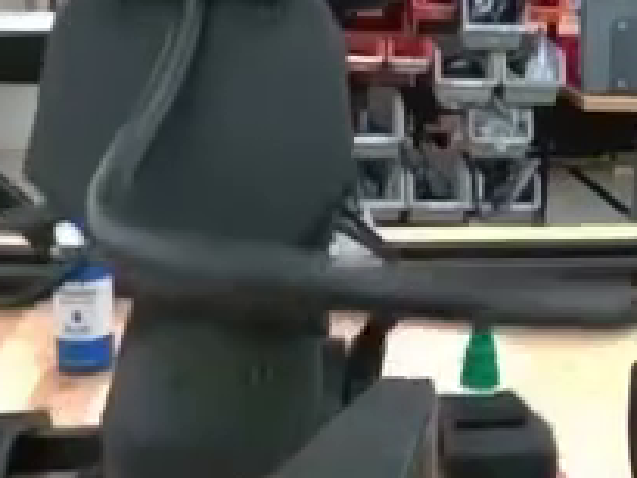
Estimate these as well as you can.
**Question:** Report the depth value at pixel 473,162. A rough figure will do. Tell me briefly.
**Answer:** Approximately 236 centimetres.

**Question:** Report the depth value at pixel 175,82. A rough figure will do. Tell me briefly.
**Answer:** Approximately 18 centimetres.

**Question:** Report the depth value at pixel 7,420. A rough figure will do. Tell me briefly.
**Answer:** Approximately 30 centimetres.

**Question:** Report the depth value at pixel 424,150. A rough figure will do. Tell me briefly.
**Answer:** Approximately 243 centimetres.

